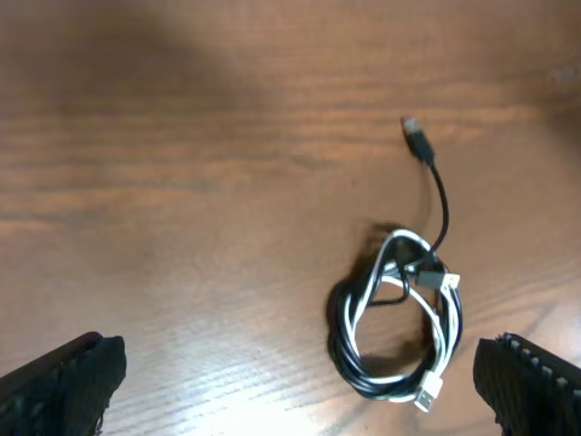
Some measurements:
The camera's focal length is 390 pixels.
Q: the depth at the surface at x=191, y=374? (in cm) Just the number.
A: 26.9
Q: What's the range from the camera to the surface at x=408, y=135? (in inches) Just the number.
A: 13.3
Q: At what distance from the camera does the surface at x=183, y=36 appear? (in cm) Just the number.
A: 28.5
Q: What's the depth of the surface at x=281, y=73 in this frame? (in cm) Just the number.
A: 30.8
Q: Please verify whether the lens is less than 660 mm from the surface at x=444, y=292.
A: yes
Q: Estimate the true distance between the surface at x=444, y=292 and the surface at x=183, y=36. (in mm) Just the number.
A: 283
